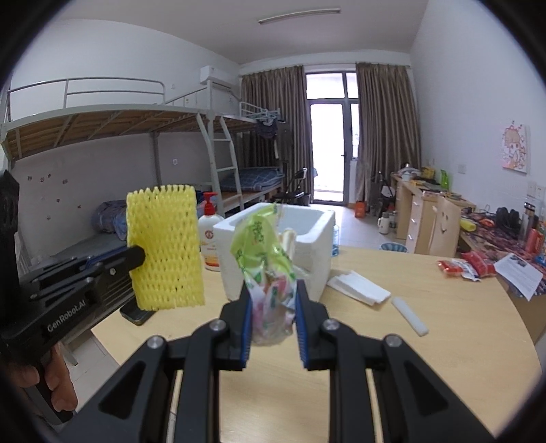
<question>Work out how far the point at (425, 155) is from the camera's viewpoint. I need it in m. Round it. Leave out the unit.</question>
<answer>2.4</answer>
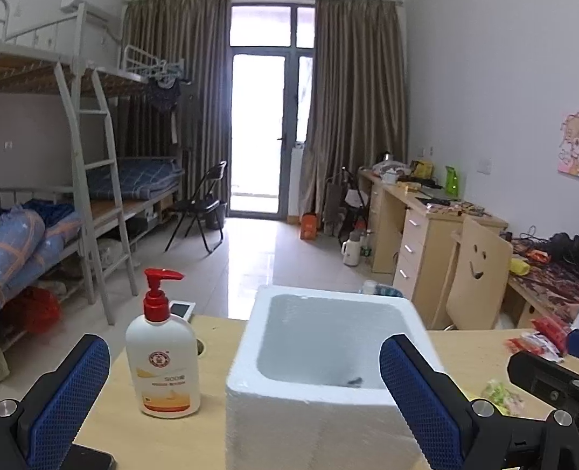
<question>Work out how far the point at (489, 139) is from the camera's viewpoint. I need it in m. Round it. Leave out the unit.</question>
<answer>1.8</answer>
